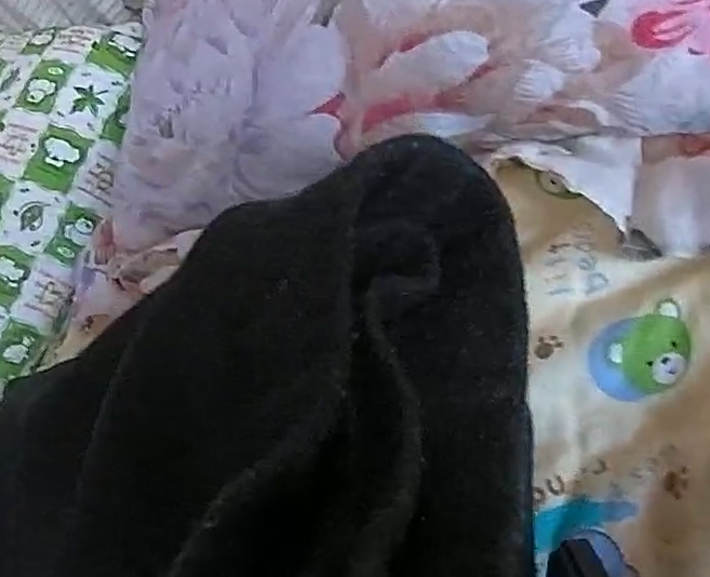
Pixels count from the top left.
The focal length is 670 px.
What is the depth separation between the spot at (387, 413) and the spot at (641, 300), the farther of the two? Roughly 2.8 inches.
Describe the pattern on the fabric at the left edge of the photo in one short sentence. It has a green and white checked pattern with small leaf-like and other motifs.
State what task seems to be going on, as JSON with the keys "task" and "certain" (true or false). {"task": "handling or folding a piece of dark cloth on a bed", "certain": false}
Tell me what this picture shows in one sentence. A soft black cloth or garment lies rumpled over bedding that includes a floral fabric, a green and white checked fabric and a yellowish fabric printed with a cartoon bear.
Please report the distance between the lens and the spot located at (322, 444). Roughly 3.4 inches.
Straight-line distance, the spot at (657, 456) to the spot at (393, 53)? Roughly 6.3 inches.
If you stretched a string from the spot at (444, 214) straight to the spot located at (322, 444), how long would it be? Roughly 1.8 inches.
